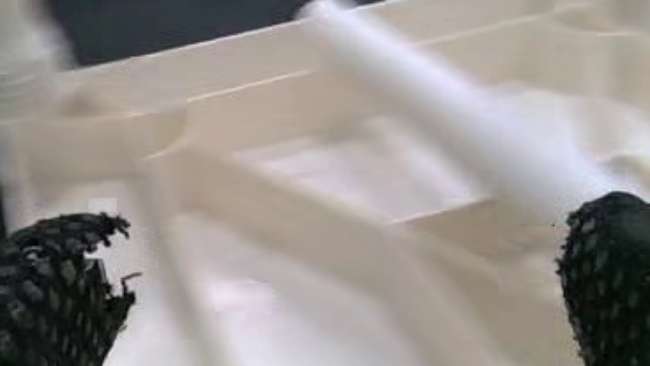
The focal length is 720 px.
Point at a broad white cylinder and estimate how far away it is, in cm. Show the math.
Location: (431, 101)
Opposite edges: (429, 137), (471, 82)
Size in the image = sqrt((471 - 429)^2 + (137 - 82)^2) = 69 px
Actual size ≈ 2.3 cm
Depth = focal length * actual size / size in the image = 720 * 2.3 / 69 = 24.0 cm
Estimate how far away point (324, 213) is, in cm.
25.3
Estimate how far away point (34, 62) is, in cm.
31.7
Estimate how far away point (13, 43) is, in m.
0.32
